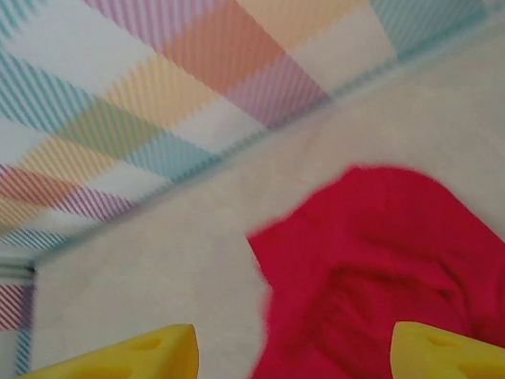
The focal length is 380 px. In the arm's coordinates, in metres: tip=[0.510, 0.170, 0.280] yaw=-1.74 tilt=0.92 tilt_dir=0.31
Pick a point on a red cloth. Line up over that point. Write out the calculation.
Red cloth: pixel (382, 249)
Going straight down, the gripper lands at: (459, 330)
Gap right in the image ~ -0.050 m
Gap up in the image ~ 0.069 m
Image right, in the arm's axes = (cos(yaw), sin(yaw)) = (cos(-1.74), sin(-1.74)) = (-0.168, -0.986)
Image up, in the arm's axes = (-sin(yaw), cos(yaw)) = (0.986, -0.168)
Move = gap right * image right + gap up * image up = -0.050 * (-0.168, -0.986) + 0.069 * (0.986, -0.168) = (0.076, 0.038) m
New position = tip + move = (0.510, 0.170) + (0.076, 0.038) = (0.586, 0.208) m
Distance to move = sqrt(0.076**2 + 0.038**2) = 0.085 m
Already lined up (within 0.02 m)? 0.085 >= 0.02, so no
